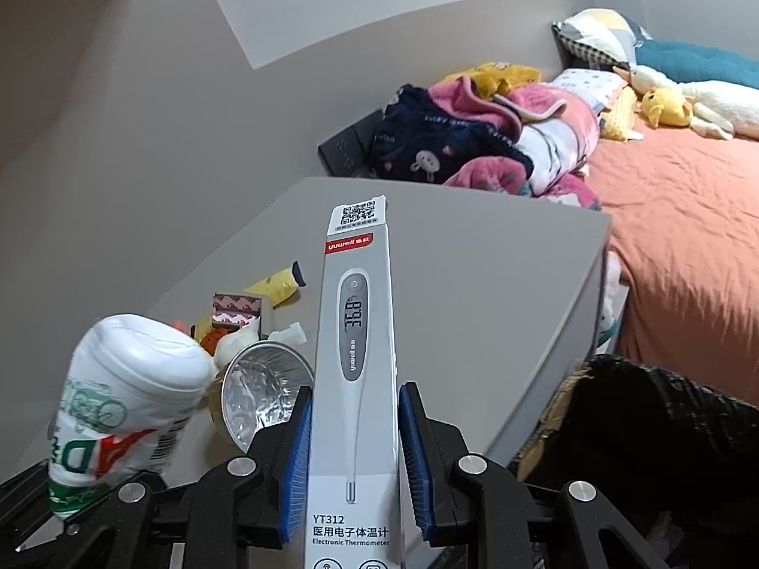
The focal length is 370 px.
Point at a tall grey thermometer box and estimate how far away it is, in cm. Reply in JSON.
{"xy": [358, 411], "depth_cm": 10.4}
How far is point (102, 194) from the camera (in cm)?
40.6
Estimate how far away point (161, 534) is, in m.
0.06
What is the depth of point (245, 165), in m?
0.54
